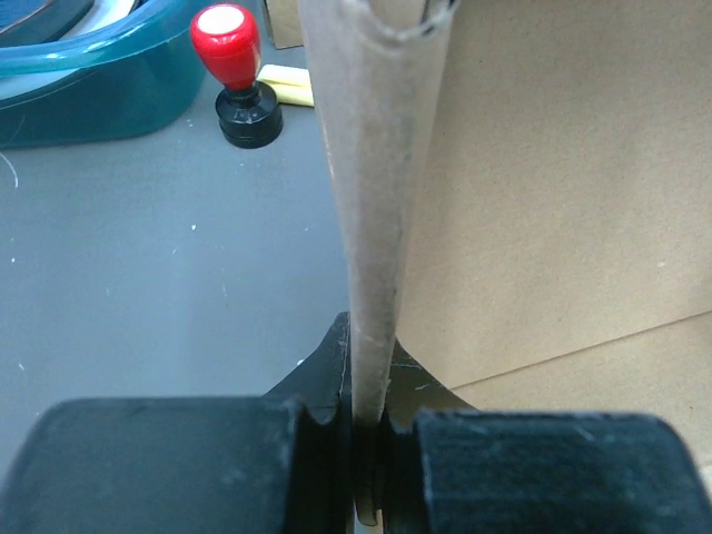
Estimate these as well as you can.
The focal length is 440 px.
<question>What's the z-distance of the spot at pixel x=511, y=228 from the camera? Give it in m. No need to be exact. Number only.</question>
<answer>0.14</answer>
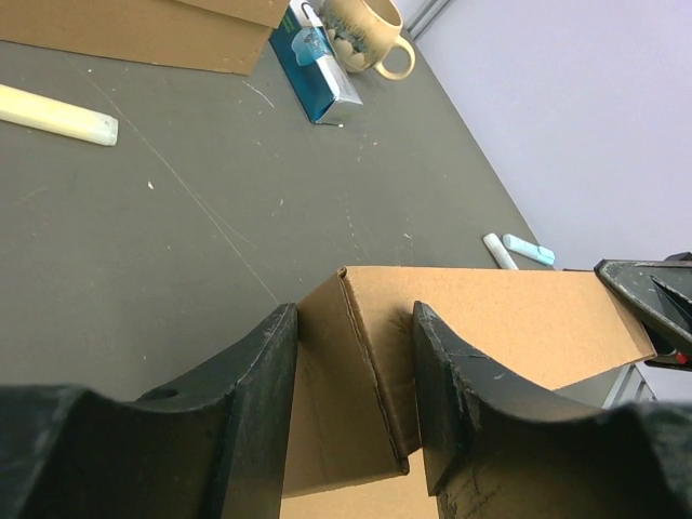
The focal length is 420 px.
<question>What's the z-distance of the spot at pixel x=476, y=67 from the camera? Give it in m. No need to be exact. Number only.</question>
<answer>0.78</answer>
